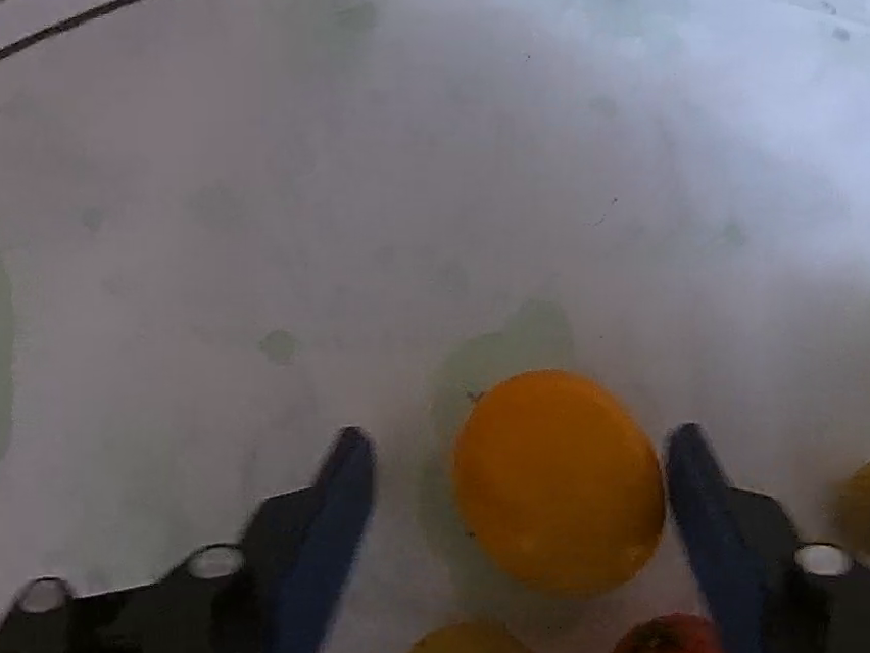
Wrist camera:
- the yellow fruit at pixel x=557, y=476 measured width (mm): 37
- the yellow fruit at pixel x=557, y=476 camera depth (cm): 10
